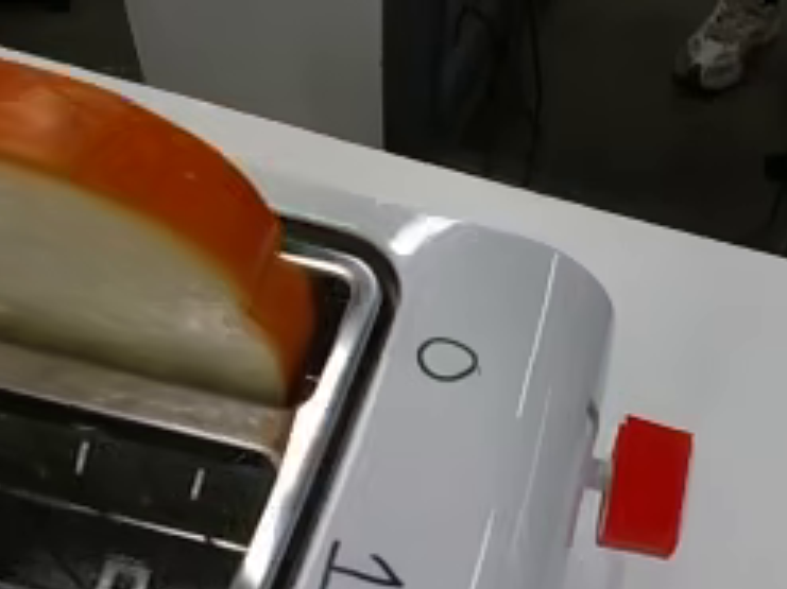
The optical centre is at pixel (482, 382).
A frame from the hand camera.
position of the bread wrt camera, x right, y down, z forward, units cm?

(-5.6, -2.0, 19.0)

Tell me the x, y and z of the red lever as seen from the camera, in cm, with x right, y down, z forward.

(3.9, 3.1, 23.8)

